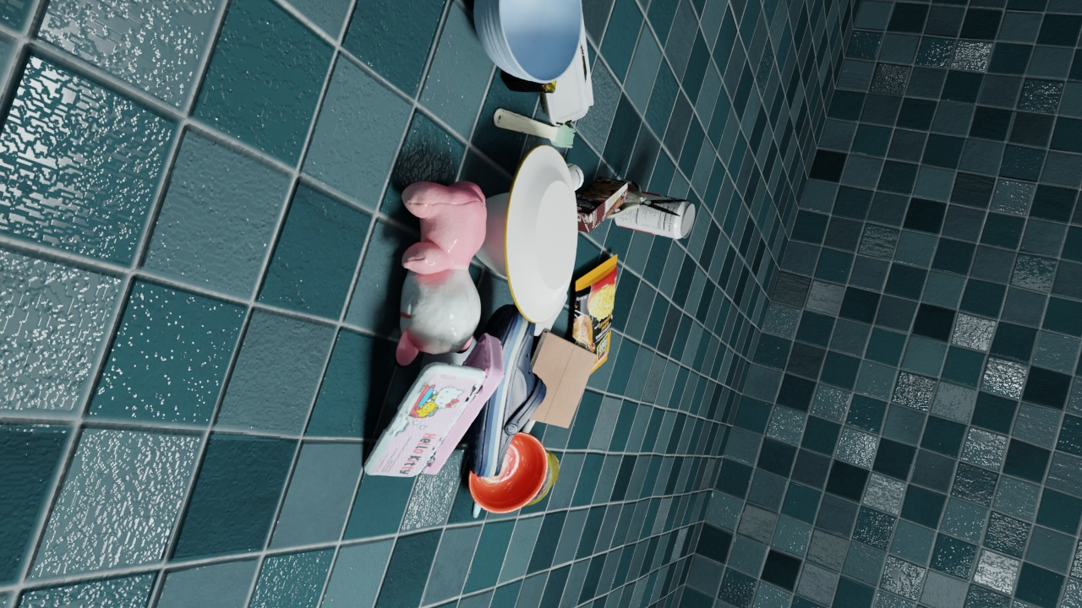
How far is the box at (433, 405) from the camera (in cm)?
91.8
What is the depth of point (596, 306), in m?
1.381
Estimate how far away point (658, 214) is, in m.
1.347
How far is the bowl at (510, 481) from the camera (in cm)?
116.9
